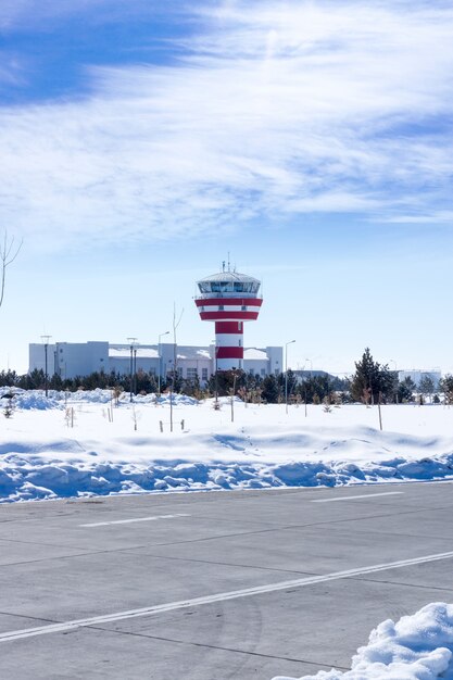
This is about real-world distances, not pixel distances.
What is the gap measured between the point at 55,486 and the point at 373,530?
22.2 ft

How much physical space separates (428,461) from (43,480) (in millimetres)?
8888

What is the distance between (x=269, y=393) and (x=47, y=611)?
223 feet

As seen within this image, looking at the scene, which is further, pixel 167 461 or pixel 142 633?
pixel 167 461

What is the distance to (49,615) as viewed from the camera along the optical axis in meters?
8.12

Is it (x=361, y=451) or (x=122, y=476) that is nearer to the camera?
(x=122, y=476)

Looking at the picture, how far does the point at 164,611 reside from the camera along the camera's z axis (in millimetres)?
8289

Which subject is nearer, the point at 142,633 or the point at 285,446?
the point at 142,633

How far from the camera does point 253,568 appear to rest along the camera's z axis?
34.1 feet

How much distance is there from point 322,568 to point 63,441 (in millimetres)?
11912

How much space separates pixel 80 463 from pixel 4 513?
14.9ft

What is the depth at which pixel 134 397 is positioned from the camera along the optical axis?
63.6 m

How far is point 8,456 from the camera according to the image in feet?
63.2

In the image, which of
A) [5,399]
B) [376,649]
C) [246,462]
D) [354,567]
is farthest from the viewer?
[5,399]

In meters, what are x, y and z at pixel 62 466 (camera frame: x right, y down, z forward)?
(-2.98, 2.30, 18.80)

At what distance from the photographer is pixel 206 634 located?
7492 mm

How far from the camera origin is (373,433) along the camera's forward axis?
27125 mm

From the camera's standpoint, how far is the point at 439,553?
1143cm

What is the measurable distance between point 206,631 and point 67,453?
43.9 ft

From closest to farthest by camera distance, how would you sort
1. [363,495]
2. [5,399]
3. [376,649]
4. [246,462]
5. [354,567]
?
[376,649], [354,567], [363,495], [246,462], [5,399]

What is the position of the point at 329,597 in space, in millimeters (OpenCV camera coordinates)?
(887, 2219, 8883)

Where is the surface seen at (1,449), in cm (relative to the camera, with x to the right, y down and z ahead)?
(-440, 214, 2022)

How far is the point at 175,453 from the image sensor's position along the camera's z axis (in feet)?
72.3
